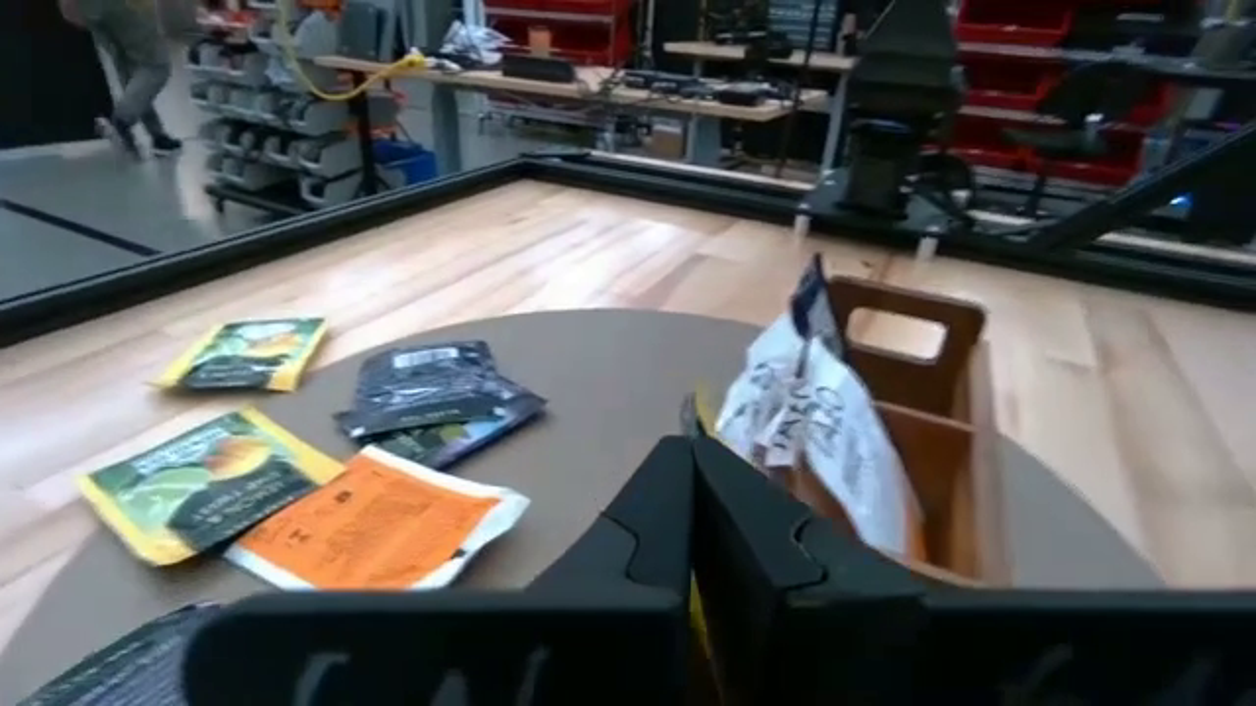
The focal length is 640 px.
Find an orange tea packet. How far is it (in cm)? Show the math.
Location: (385, 532)
Edge pixels: (269, 518), (517, 518)
Size in the image = 517 - 269 = 248 px
True size ≈ 8.7 cm
Distance = focal length × true size / size in the image = 640 × 8.7 / 248 = 22.5 cm
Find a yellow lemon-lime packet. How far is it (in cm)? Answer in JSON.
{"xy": [207, 483], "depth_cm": 23.1}
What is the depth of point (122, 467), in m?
0.239
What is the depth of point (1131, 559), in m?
0.235
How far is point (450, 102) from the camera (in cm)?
265.2
